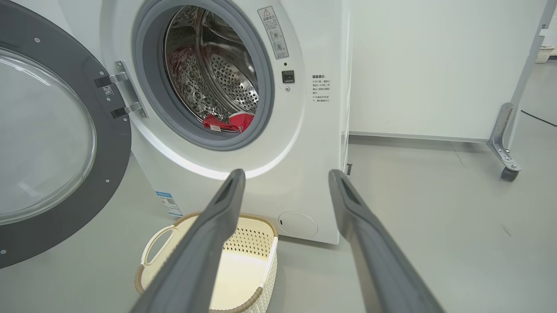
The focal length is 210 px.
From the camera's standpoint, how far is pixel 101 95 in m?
0.44

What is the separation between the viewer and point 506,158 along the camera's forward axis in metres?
0.71

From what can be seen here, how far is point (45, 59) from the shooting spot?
1.150ft

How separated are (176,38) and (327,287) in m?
0.81

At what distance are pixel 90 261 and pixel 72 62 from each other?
57.2 centimetres

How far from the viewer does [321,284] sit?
50.3 centimetres

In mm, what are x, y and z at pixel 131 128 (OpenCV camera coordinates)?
(-382, -113, 545)

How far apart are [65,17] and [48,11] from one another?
2.9cm

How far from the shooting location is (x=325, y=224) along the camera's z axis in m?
0.53

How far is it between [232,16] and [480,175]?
0.92 meters

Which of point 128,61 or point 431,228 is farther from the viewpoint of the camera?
point 431,228

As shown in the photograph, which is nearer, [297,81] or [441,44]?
[297,81]

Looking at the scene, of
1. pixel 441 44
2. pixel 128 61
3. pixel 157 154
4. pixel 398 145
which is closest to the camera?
pixel 128 61

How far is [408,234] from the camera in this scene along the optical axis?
579mm

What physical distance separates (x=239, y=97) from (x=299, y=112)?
492mm

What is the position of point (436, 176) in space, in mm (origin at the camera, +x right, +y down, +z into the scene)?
(577, 16, 764)

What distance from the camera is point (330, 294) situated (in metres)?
0.48

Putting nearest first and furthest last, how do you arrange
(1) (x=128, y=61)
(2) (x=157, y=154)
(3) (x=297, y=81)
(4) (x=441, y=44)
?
(3) (x=297, y=81) → (1) (x=128, y=61) → (2) (x=157, y=154) → (4) (x=441, y=44)

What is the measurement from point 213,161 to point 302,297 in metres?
0.39

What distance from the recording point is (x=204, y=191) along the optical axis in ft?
1.94

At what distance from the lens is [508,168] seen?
0.68 metres

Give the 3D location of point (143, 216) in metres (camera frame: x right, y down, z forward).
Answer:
(-0.496, 0.165, 0.776)
